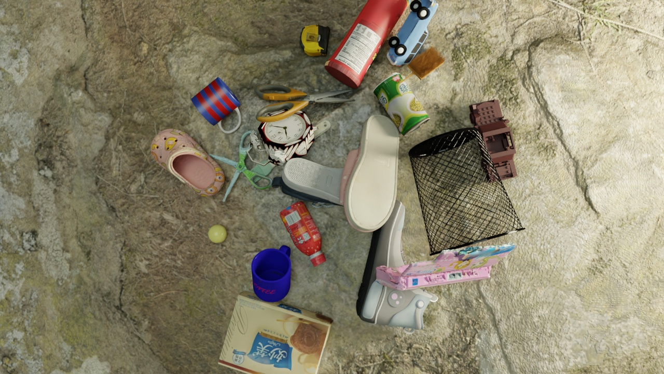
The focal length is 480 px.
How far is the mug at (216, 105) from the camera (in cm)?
104.6
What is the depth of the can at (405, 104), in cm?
100.4
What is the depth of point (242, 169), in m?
1.04
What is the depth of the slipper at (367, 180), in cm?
97.0
